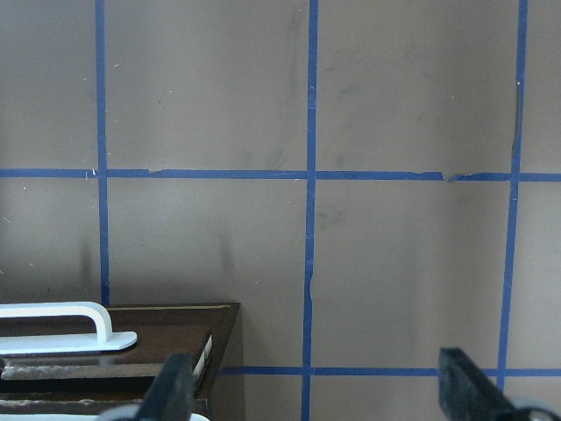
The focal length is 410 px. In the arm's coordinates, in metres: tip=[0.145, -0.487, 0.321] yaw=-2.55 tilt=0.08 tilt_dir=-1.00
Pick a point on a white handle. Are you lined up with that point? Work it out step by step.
White handle: pixel (96, 311)
Where the gripper would land: (294, 252)
Gap right in the picture ≈ -0.180 m
Gap up in the picture ≈ -0.033 m
Picture right, in the arm's axes = (cos(yaw), sin(yaw)) = (cos(-2.55), sin(-2.55)) = (-0.830, -0.558)
Picture up, in the arm's axes = (-sin(yaw), cos(yaw)) = (0.558, -0.830)
Move = gap right × picture right + gap up × picture up = -0.180 × (-0.830, -0.558) + (-0.033) × (0.558, -0.830) = (0.131, 0.128) m
Target = tip + move = (0.145, -0.487) + (0.131, 0.128) = (0.276, -0.359) m
Length of the move = √(0.131² + 0.128²) = 0.183 m
Lined up (within 0.02 m)? 0.183 ≥ 0.02, so no
